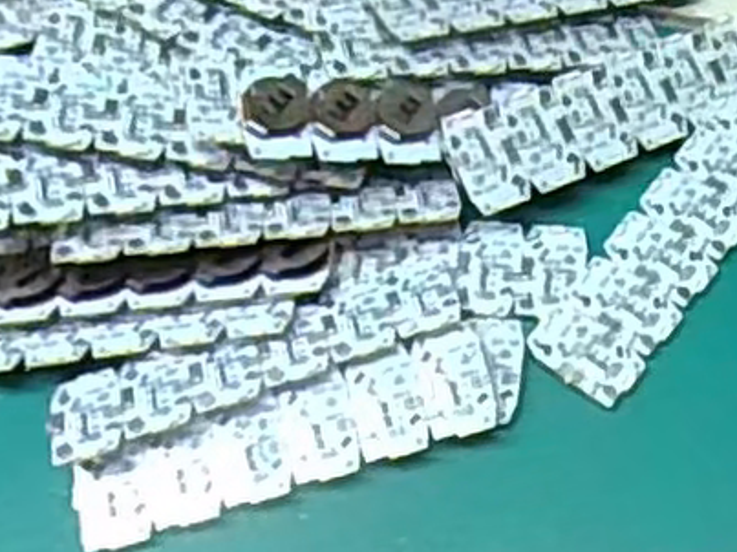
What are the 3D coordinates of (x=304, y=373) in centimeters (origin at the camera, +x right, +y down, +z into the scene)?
(-1.6, 2.5, 32.5)

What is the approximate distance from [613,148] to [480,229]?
45 millimetres

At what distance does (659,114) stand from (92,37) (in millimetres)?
165

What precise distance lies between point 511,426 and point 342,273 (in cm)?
6.6

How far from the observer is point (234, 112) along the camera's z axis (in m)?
0.339

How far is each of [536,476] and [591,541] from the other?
2.2cm

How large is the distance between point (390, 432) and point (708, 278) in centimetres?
9.6

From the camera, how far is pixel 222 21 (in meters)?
0.369

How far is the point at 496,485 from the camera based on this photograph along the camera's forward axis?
1.031 feet

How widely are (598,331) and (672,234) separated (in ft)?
0.121

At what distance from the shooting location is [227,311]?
33.9 centimetres

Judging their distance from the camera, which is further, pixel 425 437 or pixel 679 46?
pixel 679 46

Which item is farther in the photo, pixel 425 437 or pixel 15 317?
pixel 15 317

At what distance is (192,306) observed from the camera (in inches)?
13.45

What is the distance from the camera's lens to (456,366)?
32.2 cm

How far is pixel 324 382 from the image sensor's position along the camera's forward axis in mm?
326

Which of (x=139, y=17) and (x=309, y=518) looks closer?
(x=309, y=518)

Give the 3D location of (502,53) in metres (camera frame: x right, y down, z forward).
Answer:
(0.039, -0.065, 0.357)

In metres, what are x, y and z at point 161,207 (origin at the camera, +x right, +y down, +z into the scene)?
(-0.055, -0.019, 0.347)

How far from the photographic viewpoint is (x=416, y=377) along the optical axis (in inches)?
12.68

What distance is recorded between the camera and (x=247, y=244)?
34.1 centimetres
